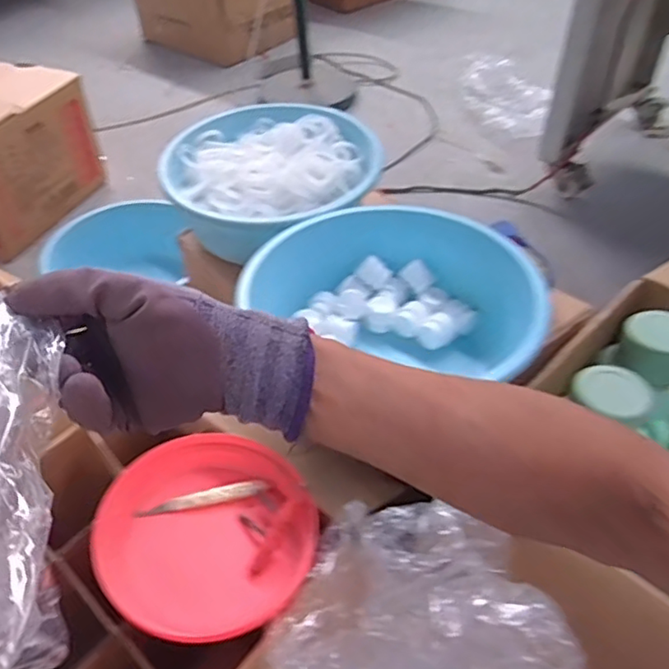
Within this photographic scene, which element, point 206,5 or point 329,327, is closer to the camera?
point 329,327

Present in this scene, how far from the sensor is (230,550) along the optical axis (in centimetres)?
66.6

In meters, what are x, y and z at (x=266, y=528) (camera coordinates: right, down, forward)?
(-0.078, 0.216, 0.676)

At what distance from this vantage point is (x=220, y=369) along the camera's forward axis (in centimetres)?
30.0

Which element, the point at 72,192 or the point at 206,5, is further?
the point at 206,5

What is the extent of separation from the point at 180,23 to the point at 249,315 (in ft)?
7.60

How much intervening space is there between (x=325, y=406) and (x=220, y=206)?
0.69m

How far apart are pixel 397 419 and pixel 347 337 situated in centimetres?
54.5

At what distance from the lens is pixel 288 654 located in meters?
0.56

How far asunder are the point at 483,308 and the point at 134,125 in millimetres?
1522

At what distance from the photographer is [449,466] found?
31.8cm

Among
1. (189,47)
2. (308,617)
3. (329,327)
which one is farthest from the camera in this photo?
(189,47)

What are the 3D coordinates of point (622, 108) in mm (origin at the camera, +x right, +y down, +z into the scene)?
(773, -616, 1763)

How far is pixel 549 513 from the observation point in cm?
31.8

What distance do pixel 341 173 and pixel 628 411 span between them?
1.777 feet

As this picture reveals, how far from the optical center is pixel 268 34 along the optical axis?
2.16m

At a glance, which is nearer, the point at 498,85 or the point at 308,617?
the point at 308,617

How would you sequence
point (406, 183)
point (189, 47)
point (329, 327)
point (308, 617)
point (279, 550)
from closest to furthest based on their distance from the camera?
point (308, 617)
point (279, 550)
point (329, 327)
point (406, 183)
point (189, 47)

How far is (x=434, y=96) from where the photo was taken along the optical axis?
77.76 inches

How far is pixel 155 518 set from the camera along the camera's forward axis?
2.238 ft

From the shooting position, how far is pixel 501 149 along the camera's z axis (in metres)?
1.77

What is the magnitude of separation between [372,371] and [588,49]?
1295 millimetres

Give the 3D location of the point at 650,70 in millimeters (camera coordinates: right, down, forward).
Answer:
(850, -721, 1776)
